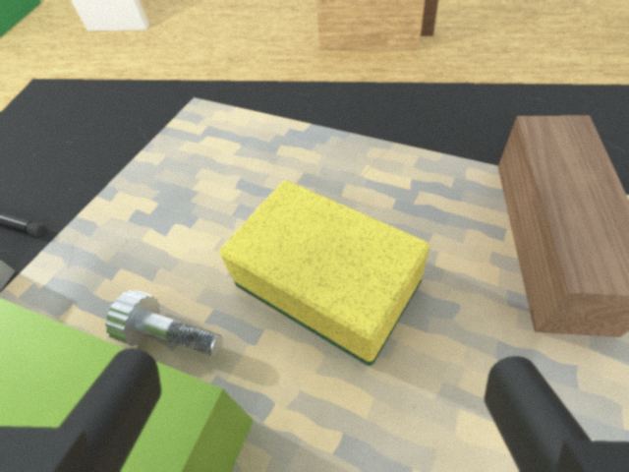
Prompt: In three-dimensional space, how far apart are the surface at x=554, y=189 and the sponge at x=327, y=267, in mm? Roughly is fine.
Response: approx. 129 mm

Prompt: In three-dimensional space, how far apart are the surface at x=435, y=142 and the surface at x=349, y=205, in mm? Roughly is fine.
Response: approx. 91 mm

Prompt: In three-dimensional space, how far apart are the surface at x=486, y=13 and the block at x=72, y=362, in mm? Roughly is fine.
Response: approx. 2263 mm

